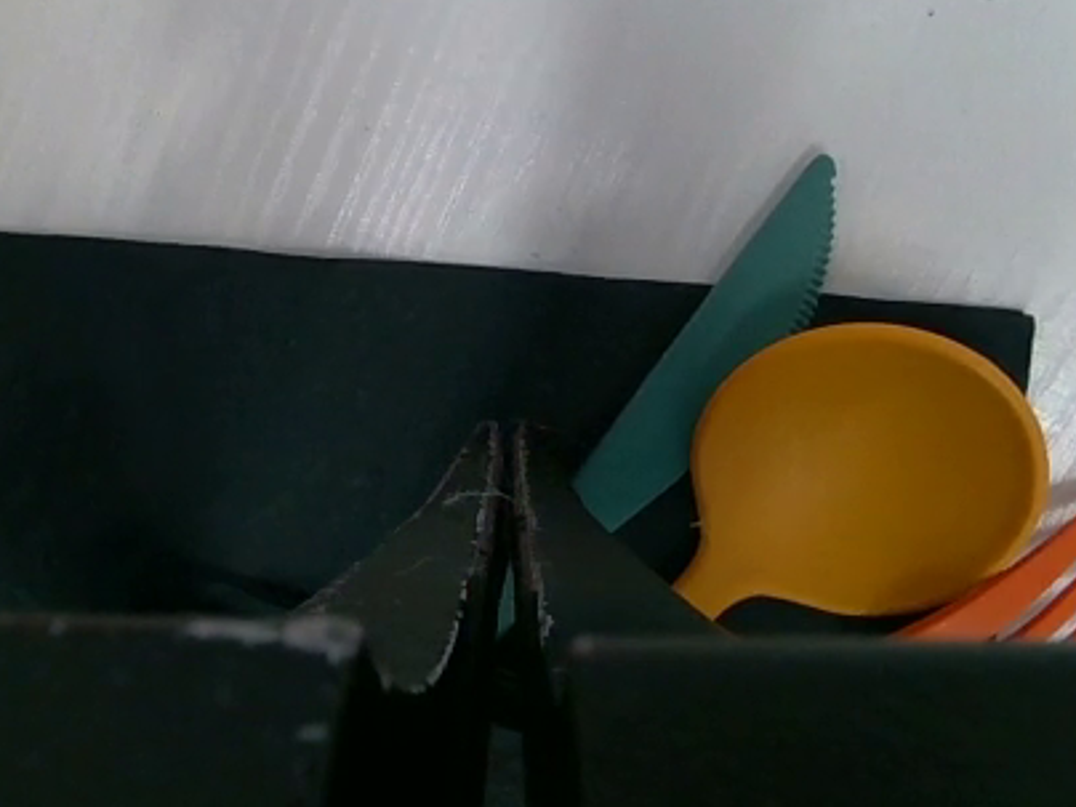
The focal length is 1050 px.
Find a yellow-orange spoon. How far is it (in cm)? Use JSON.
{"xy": [866, 456], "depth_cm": 13.0}
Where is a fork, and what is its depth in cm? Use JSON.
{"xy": [1008, 595], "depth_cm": 12.9}
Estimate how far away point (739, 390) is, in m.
0.134
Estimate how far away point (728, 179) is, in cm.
13.9
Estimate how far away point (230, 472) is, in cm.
15.9
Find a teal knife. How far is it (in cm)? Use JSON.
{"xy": [765, 296], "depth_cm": 13.8}
